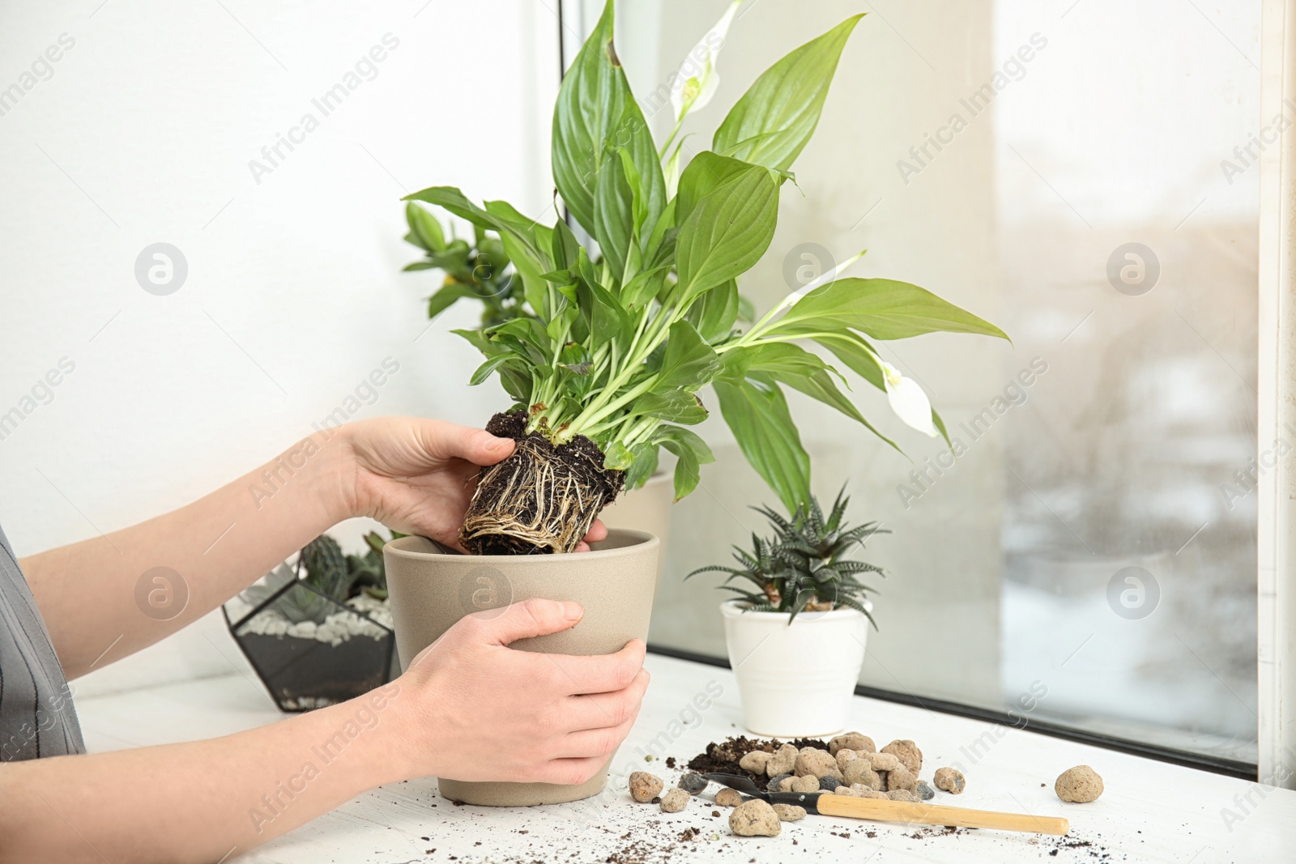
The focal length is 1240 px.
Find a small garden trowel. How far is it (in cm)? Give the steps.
Location: (897, 809)
Endpoints: (703, 775), (1066, 829)
Size in the image = √((1066 - 703)² + (829 - 775)²) = 367 px
True size ≈ 20.5 cm
Distance = focal length × true size / size in the image = 1240 × 20.5 / 367 = 69.3 cm
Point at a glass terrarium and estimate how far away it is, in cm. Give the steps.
Location: (311, 640)
Endpoints: (224, 605), (398, 674)
Size in the image = √((398 - 224)² + (674 - 605)²) = 187 px
True size ≈ 13.7 cm
Distance = focal length × true size / size in the image = 1240 × 13.7 / 187 = 90.8 cm
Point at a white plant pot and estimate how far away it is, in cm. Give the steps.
Location: (795, 669)
Endpoints: (725, 641), (854, 689)
Size in the image = √((854 - 725)² + (689 - 641)²) = 138 px
True size ≈ 9.3 cm
Distance = focal length × true size / size in the image = 1240 × 9.3 / 138 = 83.6 cm
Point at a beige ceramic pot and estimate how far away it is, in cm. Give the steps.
Location: (517, 579)
Endpoints: (398, 634), (652, 597)
Size in the image = √((652 - 398)² + (634 - 597)²) = 257 px
True size ≈ 14.7 cm
Distance = focal length × true size / size in the image = 1240 × 14.7 / 257 = 70.9 cm
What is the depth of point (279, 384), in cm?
108.9
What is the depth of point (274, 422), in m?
1.084
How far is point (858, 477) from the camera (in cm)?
103.3
